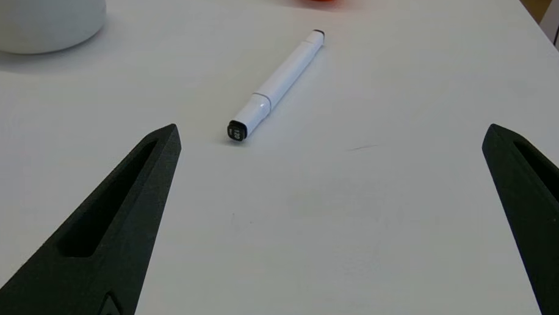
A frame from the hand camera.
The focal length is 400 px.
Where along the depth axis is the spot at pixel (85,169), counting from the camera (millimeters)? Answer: 277 millimeters
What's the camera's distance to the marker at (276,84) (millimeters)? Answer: 330 millimeters
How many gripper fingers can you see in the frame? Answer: Two fingers
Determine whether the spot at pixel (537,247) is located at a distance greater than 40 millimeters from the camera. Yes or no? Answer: yes
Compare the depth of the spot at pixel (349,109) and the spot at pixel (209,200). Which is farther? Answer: the spot at pixel (349,109)
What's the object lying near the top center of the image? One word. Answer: Marker
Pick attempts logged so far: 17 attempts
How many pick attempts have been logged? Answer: 17 attempts
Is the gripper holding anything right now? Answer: No, there's nothing between the fingers.
